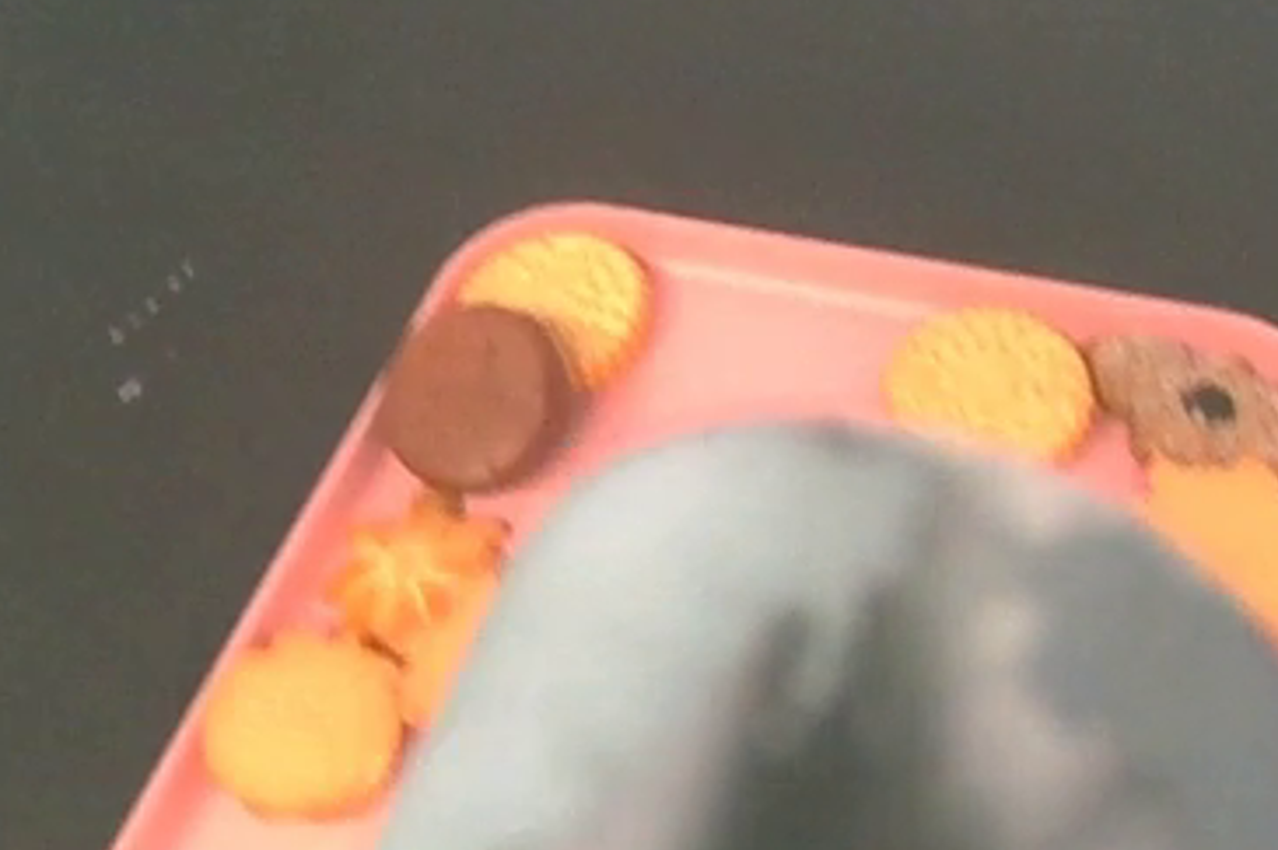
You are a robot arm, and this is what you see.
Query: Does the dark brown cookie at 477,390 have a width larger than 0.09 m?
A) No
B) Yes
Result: A)
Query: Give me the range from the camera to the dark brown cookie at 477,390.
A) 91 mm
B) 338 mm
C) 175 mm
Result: B)
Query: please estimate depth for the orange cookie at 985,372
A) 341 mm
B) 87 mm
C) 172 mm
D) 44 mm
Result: A)
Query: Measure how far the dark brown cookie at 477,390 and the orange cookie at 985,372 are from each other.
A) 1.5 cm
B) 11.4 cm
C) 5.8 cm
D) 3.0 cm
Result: B)
